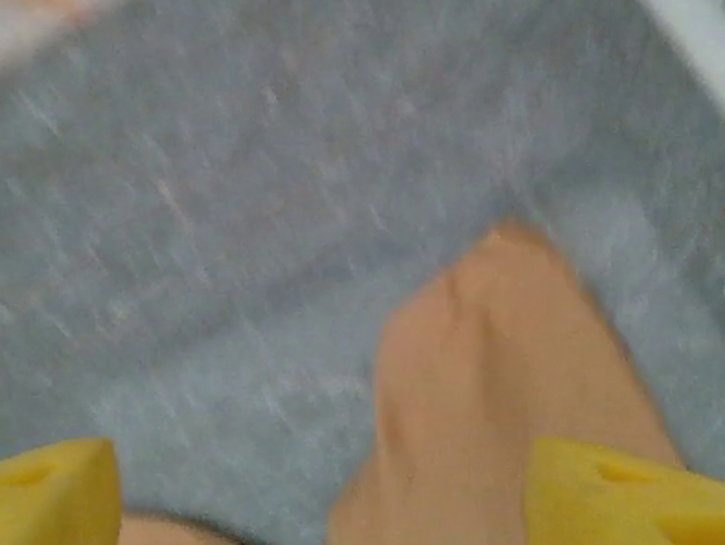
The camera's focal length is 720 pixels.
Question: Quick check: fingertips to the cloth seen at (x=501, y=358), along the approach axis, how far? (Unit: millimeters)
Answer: Approximately 159 millimeters

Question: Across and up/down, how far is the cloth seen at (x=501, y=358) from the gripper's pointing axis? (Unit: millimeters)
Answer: Right by 72 millimeters and down by 108 millimeters

